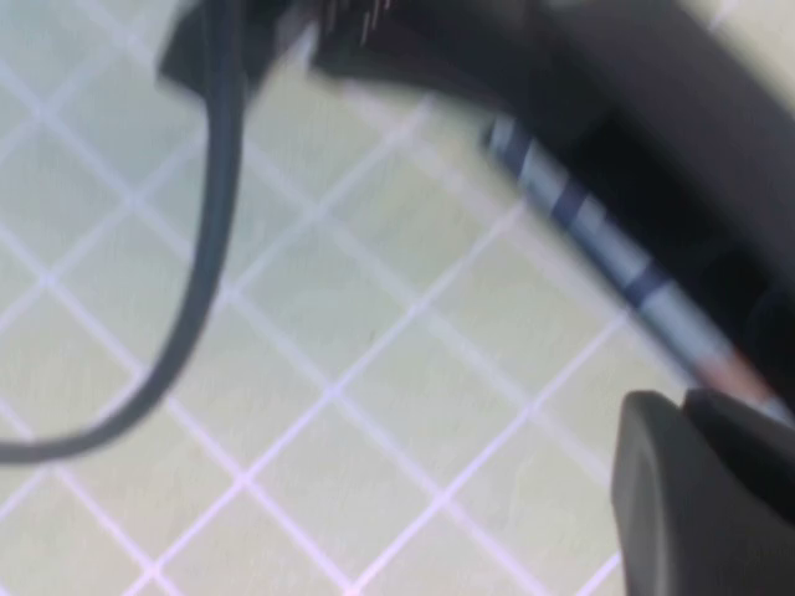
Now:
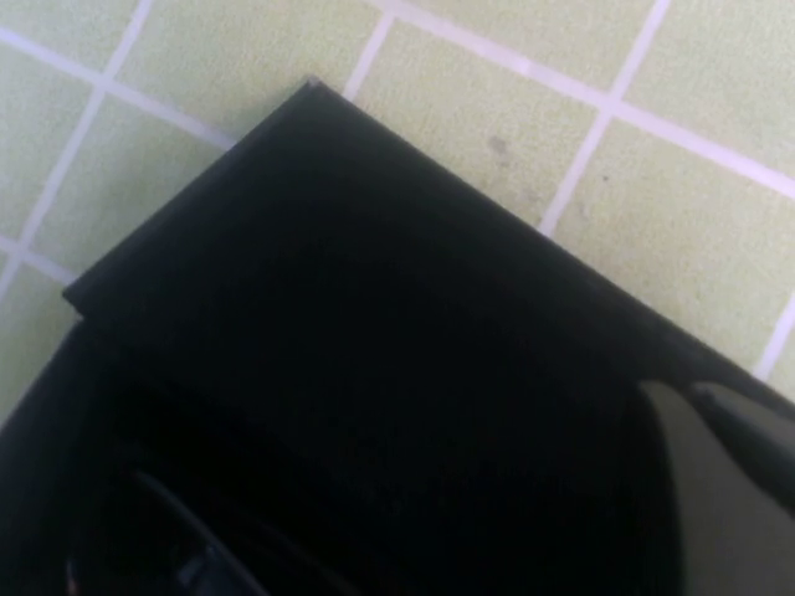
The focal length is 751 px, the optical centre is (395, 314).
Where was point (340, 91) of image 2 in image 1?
out of view
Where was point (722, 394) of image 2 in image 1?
on the gripper
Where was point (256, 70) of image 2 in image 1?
out of view
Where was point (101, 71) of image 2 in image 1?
out of view
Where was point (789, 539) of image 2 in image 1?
on the gripper
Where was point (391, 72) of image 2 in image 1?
out of view
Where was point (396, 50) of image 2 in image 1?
out of view
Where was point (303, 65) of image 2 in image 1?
out of view
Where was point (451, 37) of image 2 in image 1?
out of view
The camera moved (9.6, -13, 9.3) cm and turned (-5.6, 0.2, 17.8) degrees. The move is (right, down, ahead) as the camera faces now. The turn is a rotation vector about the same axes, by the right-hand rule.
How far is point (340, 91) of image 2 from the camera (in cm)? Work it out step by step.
Match in image 1: out of view, so can't triangulate
Estimated depth ≈ 15.2 cm
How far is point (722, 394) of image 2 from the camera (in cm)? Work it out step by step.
Match in image 1: it moves with the camera, so can't triangulate
Estimated depth ≈ 11.6 cm
